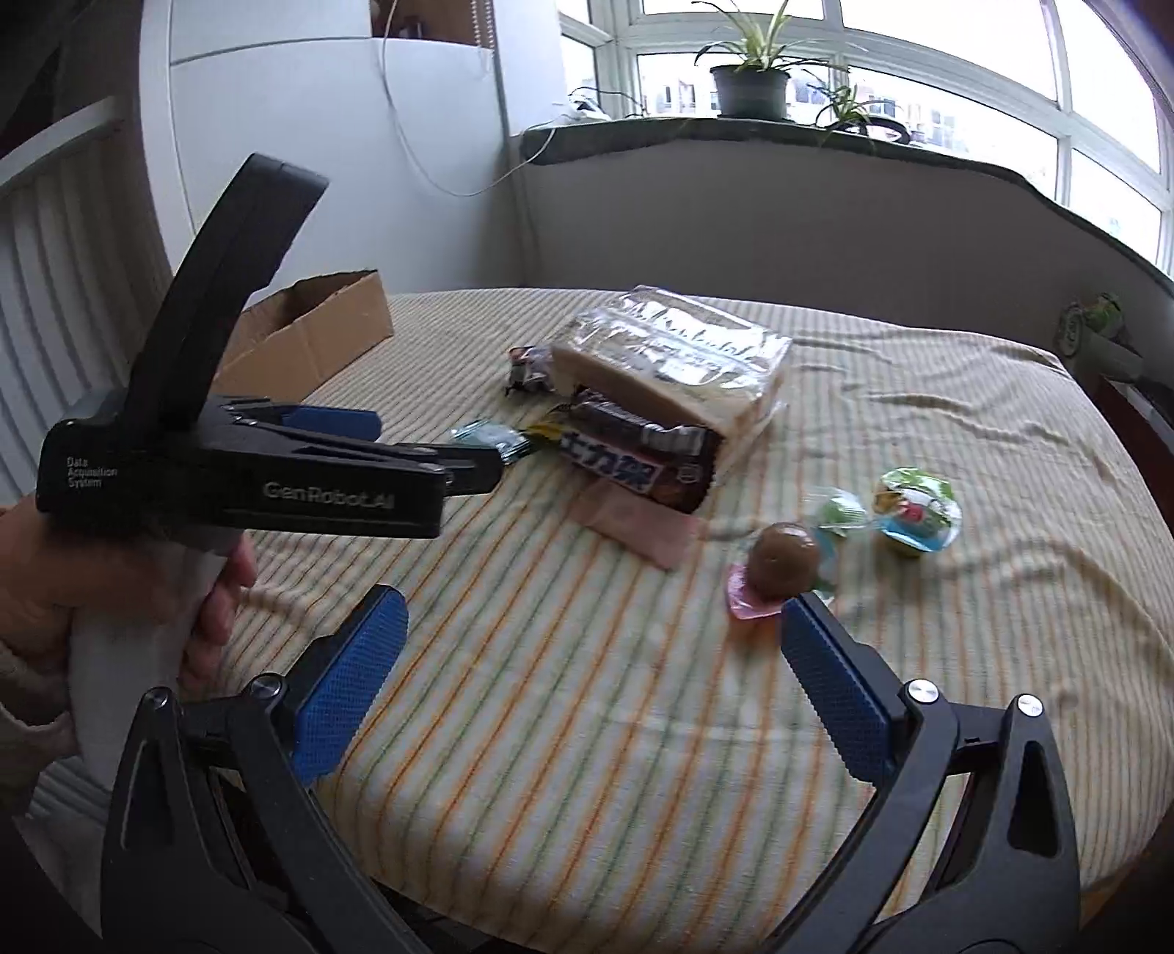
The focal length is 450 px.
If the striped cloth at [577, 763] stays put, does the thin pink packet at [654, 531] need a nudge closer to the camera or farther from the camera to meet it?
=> closer
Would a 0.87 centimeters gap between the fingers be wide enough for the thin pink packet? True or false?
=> false
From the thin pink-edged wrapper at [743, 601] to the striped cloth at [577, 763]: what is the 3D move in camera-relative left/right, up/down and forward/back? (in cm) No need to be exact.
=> left 6, down 4, back 4
